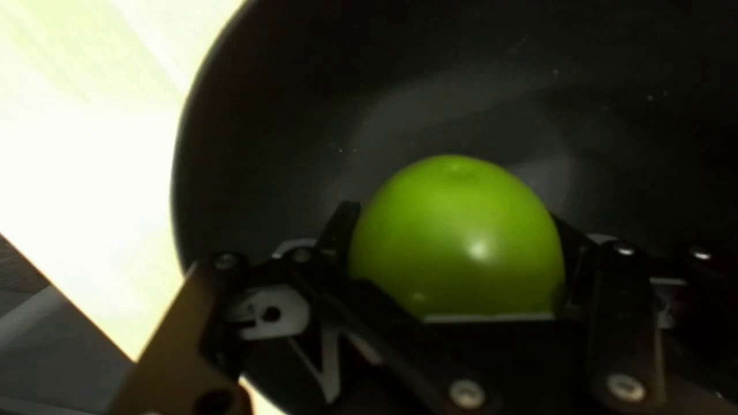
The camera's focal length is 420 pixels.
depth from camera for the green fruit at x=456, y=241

Approx. 4.4 inches.

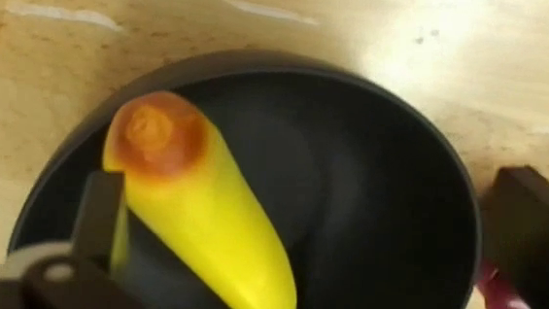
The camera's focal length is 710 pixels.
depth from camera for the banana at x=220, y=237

Approx. 9.2 inches.

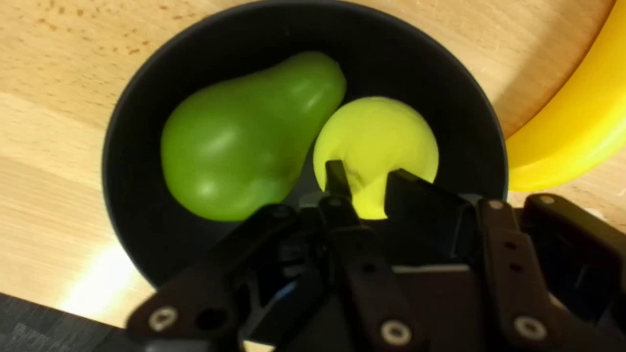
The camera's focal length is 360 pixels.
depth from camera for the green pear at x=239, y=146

Approx. 5.6 inches.

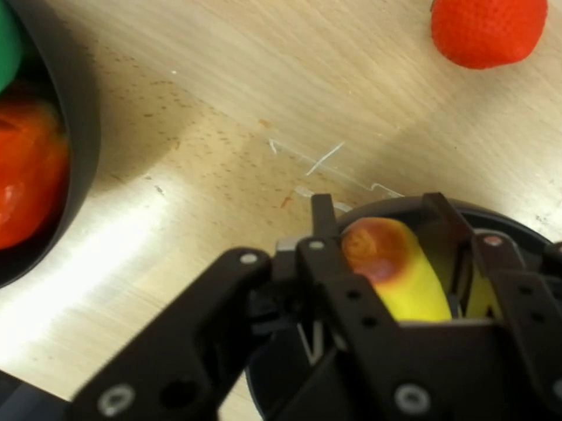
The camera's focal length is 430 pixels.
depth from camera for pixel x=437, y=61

Approx. 8.1 inches.

